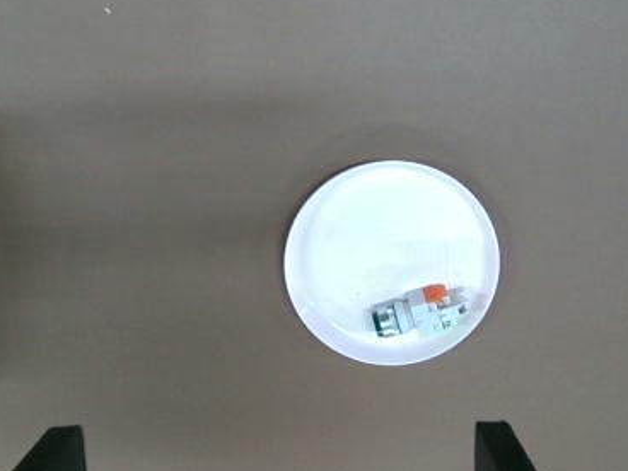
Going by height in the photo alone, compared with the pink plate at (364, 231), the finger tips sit lower.
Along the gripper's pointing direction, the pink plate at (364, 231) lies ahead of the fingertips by 41.4 centimeters.
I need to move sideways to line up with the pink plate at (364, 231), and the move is 4.9 centimeters right.
